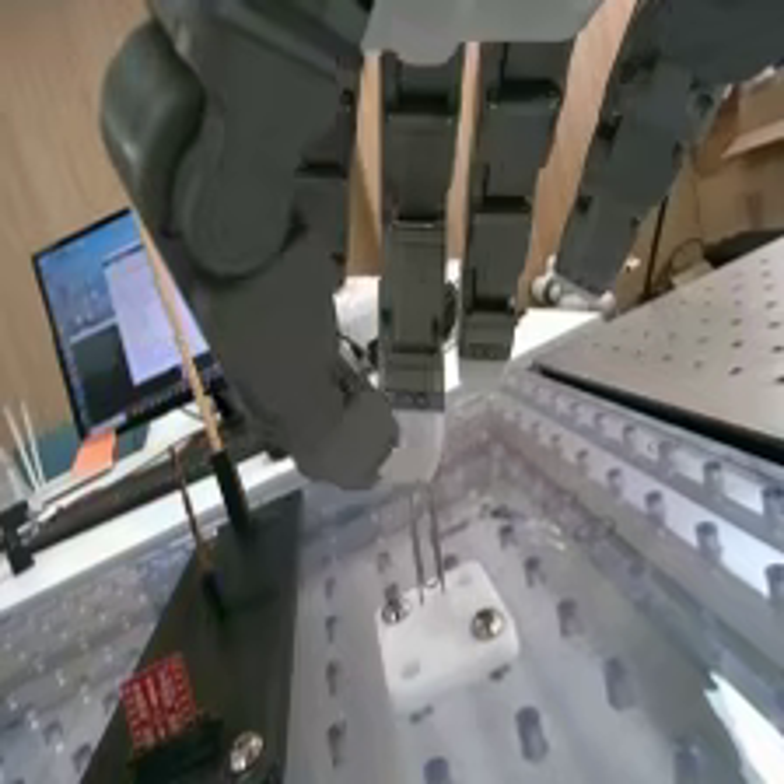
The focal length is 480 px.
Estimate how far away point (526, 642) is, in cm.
14.2
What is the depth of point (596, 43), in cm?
277.3
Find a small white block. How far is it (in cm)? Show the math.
Position in the image: (439, 638)
Edge pixels: (384, 666), (503, 606)
Apparent size = sqrt((503 - 384)^2 + (666 - 606)^2) = 133 px
True size: about 3.9 cm
Depth = focal length * true size / apparent size = 480 * 3.9 / 133 = 14.1 cm
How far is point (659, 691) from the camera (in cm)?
11.4
